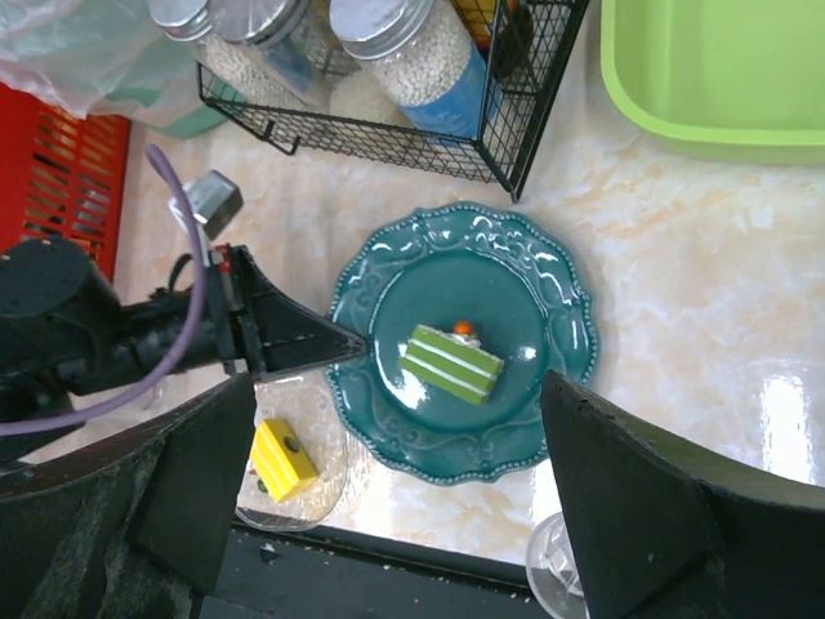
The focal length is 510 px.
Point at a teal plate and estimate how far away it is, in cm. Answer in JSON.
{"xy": [462, 261], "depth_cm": 39.5}
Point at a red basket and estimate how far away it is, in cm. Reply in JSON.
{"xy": [61, 161], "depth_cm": 54.9}
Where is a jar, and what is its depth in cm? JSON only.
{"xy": [414, 44], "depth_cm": 25.7}
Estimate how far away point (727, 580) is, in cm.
6.4
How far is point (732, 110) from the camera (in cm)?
34.0
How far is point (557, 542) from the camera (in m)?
0.338
